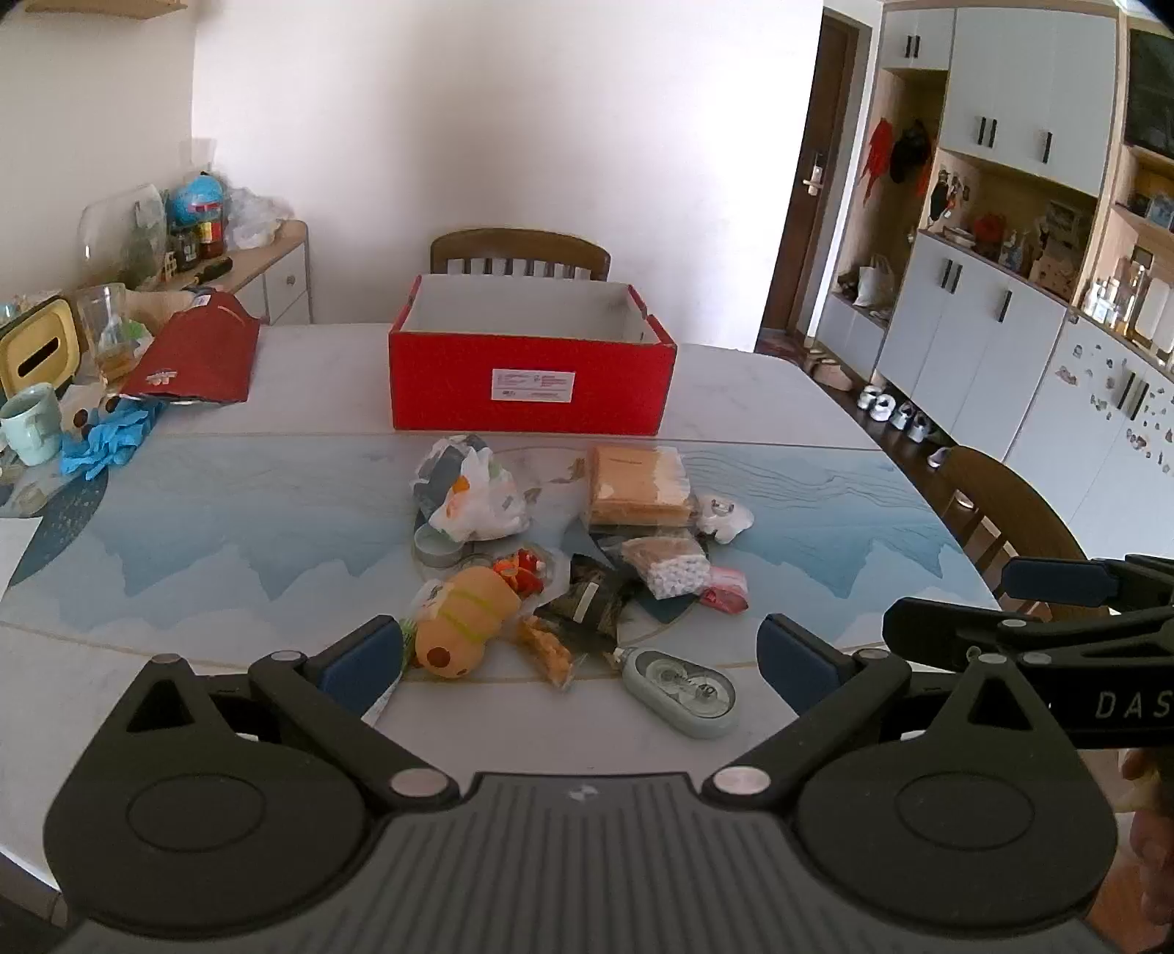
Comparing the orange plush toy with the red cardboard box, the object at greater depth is the red cardboard box.
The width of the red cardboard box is 0.28 m.
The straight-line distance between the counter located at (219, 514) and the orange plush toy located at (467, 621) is 0.28 m.
